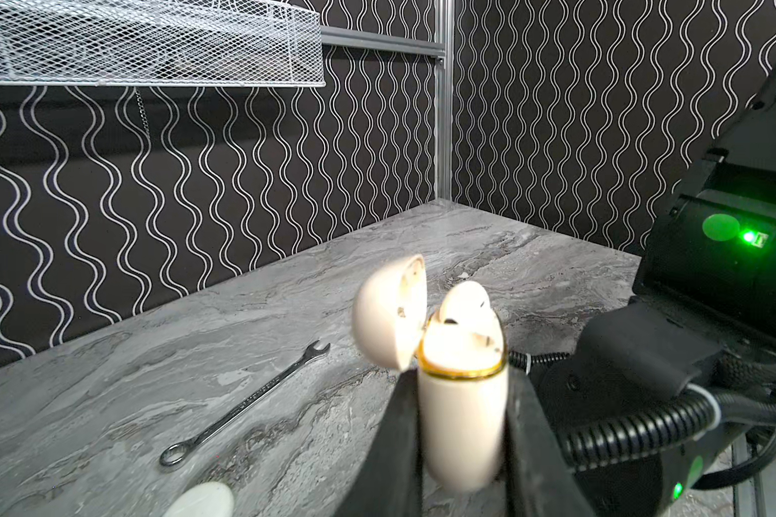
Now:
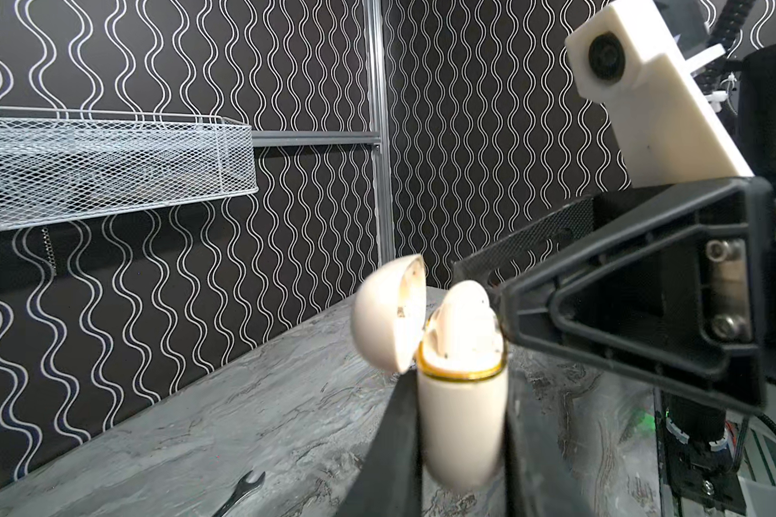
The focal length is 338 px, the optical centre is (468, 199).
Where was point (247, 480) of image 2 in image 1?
[315, 347]
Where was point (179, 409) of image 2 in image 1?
[257, 283]
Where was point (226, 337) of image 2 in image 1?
[295, 229]
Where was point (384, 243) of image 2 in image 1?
[441, 165]
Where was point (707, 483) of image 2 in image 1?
out of view
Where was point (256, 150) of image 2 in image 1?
[324, 47]
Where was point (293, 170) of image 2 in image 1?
[358, 75]
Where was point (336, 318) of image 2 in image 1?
[394, 228]
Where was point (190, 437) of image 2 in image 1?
[266, 305]
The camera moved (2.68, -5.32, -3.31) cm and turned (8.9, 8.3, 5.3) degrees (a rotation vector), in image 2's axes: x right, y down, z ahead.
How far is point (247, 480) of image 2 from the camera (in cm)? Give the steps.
Match in image 1: (315, 347)
Lens distortion: small, but non-square pixels can throw off triangulation
Depth ≈ 40.9 cm
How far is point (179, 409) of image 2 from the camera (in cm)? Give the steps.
Match in image 1: (257, 283)
Lens distortion: small, but non-square pixels can throw off triangulation
Depth ≈ 52.1 cm
